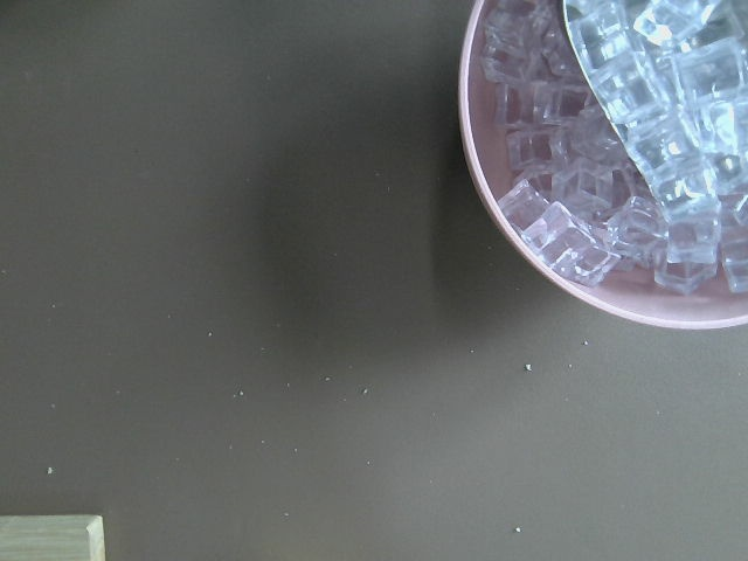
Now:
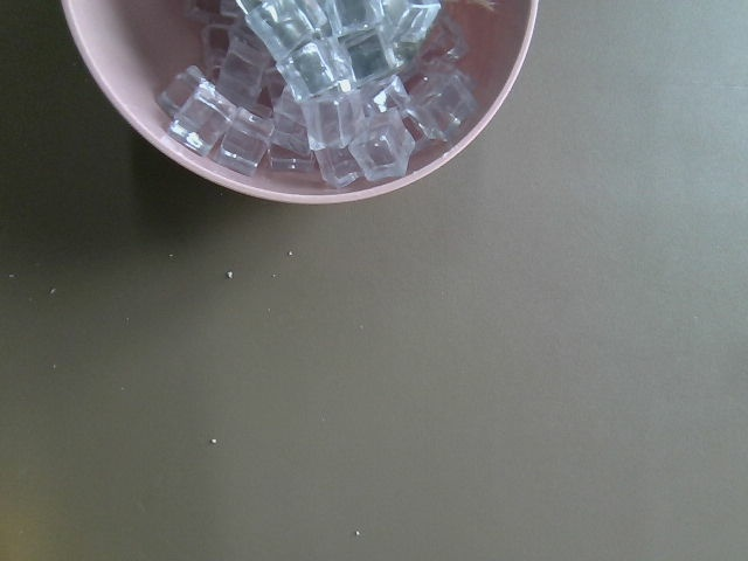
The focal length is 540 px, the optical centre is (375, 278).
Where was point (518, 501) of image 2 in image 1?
out of view
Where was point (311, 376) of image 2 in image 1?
[609, 464]
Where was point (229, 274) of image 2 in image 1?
[528, 366]
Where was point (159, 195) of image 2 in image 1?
[459, 294]
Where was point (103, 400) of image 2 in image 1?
[412, 493]
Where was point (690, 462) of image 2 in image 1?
out of view
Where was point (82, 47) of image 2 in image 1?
[488, 195]
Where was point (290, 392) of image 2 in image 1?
[588, 479]
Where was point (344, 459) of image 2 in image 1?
[643, 545]
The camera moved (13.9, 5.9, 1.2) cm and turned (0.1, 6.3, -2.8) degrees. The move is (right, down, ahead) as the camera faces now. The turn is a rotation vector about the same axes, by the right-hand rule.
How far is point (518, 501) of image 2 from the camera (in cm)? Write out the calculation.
Match in image 1: out of view, so can't triangulate
Depth: about 35.0 cm
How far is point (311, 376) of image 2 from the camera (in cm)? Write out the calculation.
Match in image 1: (609, 464)
Lens distortion: small
With the camera's turn undone = (609, 464) rotated by (-0.1, -6.3, 2.8) degrees = (533, 467)
Disparity in x = 533 - 311 = 222 px
Pixels from centre = 533 - 375 = 158 px
Depth = (focal length * move right - pixels from centre * move ahead) / disparity = (540 * 13.9 - 158 * 1.2) / 222 = (7506 - 189.6) / 222 = 7316.4 / 222 = 33.0 cm
